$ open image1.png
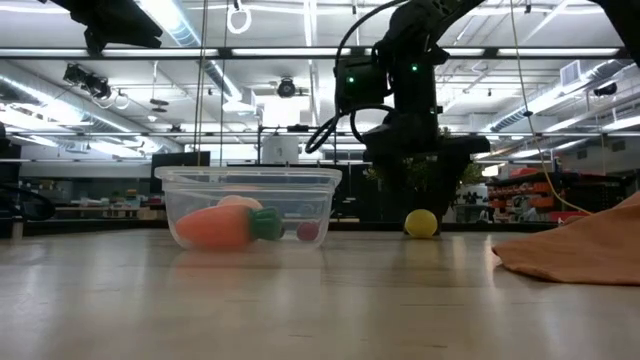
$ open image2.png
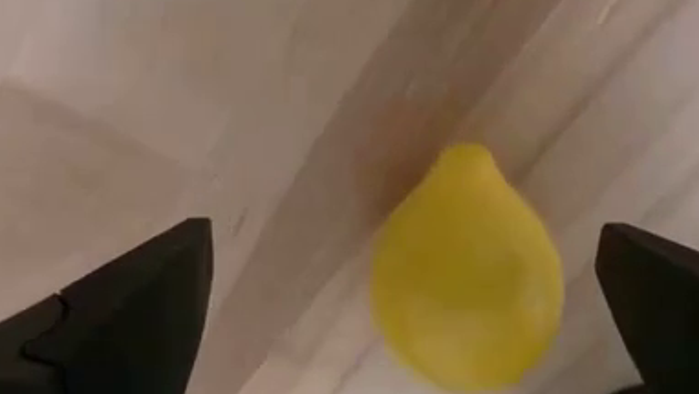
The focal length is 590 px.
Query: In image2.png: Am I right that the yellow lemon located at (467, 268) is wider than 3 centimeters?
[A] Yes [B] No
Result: A
